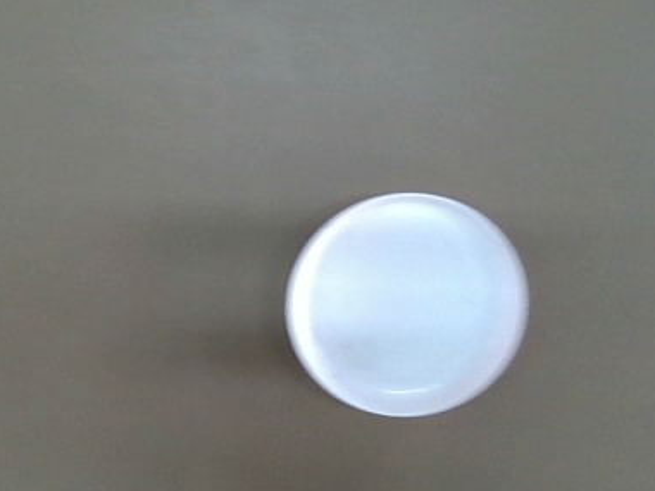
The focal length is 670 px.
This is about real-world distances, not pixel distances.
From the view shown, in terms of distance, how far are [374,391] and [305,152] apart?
0.680ft

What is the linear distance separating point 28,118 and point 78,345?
0.20 m

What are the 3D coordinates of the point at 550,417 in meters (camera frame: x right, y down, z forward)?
(0.187, 0.146, 0.584)

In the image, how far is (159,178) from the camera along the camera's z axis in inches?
21.08

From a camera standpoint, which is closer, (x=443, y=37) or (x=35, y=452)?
(x=443, y=37)

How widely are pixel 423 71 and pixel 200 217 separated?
0.684 feet

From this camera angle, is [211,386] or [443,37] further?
[211,386]

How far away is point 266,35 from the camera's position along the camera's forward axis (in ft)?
1.71

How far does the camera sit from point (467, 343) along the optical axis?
0.56 meters

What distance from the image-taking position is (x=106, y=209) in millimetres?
538

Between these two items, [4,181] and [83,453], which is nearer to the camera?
[4,181]

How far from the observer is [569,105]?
1.775 feet

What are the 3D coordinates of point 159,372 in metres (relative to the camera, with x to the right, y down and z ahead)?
(-0.146, 0.111, 0.564)

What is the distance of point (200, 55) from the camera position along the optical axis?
52.1cm

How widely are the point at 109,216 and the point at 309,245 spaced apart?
0.17 meters

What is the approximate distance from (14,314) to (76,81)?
0.675ft

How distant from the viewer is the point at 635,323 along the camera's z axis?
1.879 ft

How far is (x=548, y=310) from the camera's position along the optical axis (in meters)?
0.57

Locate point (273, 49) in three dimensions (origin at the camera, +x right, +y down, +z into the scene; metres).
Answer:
(-0.043, -0.152, 0.523)

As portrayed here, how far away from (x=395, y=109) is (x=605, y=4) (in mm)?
169

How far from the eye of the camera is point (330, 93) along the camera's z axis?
531mm
